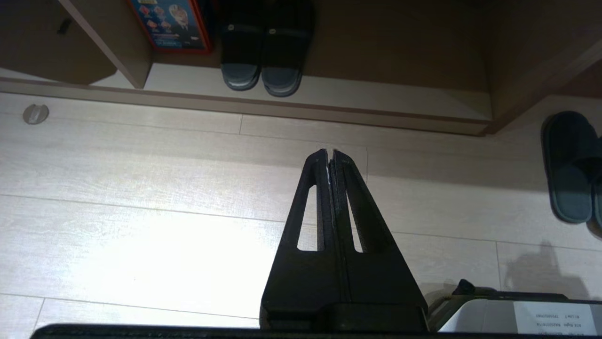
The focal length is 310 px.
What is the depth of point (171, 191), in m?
0.68
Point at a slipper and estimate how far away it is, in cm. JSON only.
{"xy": [289, 34], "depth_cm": 69.1}
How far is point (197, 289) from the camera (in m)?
0.62
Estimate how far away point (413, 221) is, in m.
0.68
